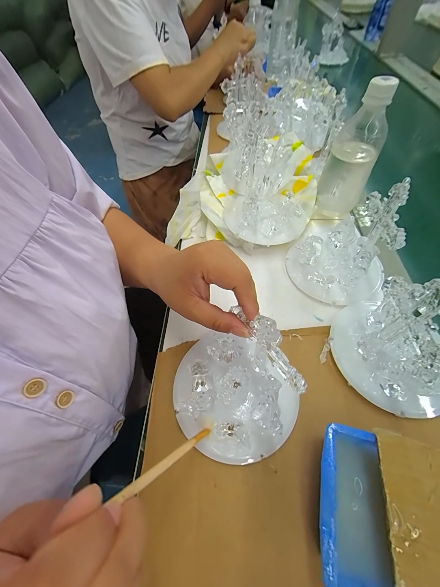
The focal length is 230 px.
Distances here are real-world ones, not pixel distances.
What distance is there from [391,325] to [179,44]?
80.1 centimetres

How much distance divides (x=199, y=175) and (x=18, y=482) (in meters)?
0.517

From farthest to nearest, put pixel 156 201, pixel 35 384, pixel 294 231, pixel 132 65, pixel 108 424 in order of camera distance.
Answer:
pixel 156 201
pixel 132 65
pixel 294 231
pixel 108 424
pixel 35 384

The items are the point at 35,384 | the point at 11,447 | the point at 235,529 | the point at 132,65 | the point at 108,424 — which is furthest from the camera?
the point at 132,65

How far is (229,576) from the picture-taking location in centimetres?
17.5

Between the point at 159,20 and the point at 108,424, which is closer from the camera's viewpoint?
the point at 108,424

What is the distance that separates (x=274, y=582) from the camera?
17.3 centimetres

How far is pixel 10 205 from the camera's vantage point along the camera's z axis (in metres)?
0.165

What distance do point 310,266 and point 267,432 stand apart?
0.221 meters

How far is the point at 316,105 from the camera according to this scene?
47.3 centimetres

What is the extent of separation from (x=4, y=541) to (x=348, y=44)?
6.767 feet

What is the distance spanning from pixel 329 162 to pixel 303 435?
0.370 meters

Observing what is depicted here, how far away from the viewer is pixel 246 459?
212 mm

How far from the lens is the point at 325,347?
0.883ft

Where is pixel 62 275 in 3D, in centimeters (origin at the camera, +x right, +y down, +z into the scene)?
(-12.7, -1.4, 18.4)

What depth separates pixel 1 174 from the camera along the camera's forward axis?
0.160 metres

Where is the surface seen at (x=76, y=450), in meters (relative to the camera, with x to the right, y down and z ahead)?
(-0.123, 0.134, 0.196)

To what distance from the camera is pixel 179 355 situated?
10.93 inches

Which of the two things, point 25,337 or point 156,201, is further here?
point 156,201

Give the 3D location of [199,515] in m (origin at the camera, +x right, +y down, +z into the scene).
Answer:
(-0.018, 0.190, 0.195)

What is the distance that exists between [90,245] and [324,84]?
2.016ft

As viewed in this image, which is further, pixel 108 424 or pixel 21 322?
pixel 108 424

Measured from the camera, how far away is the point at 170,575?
17.5 cm
